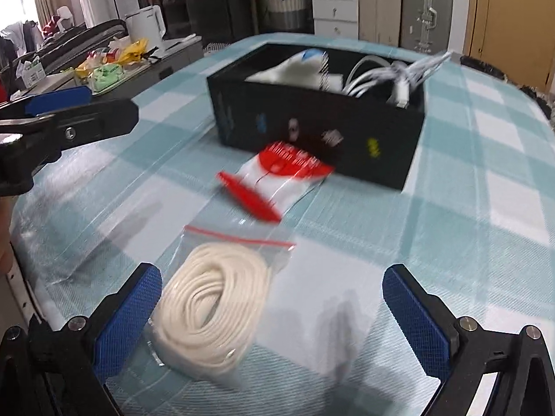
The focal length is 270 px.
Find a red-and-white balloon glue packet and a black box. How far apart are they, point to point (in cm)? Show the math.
Red-and-white balloon glue packet: at (268, 186), depth ~ 18.8 cm
Black box: at (365, 136), depth ~ 18.4 cm
Offset across the image ~ 7.9 cm
Depth offset = 18.8 - 18.4 = 0.4 cm
Distance = sqrt(offset across the image**2 + depth offset**2) = sqrt(7.9**2 + 0.4**2) = 7.9 cm
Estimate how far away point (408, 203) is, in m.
0.194
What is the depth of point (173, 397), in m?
0.109
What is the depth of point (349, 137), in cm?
19.2
